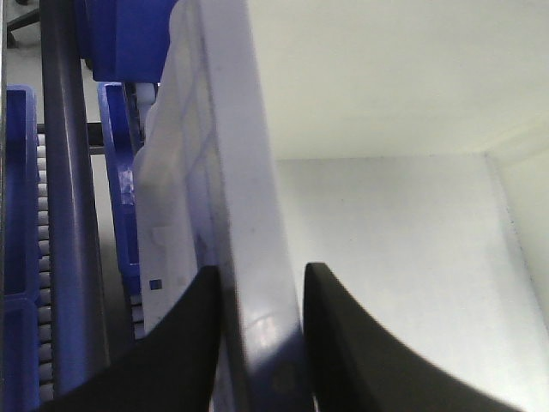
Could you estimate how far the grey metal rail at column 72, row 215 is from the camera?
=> Around 0.396 m.
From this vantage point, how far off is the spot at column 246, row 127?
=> Around 0.119 m.
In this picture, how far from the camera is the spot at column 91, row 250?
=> Around 0.390 m.
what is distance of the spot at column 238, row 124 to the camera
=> Around 0.118 m.
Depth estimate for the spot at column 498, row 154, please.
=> Around 0.442 m.
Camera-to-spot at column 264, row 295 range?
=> Around 0.100 m.
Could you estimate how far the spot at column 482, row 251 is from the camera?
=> Around 0.410 m.
